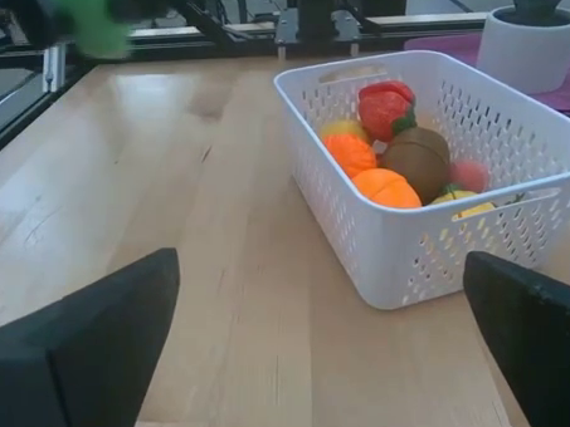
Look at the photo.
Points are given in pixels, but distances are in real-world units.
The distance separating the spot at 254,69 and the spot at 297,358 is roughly 45.1 centimetres.
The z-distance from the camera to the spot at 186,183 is 36.5 centimetres.
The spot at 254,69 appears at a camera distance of 57.2 centimetres.
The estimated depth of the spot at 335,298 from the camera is 25.6 centimetres.
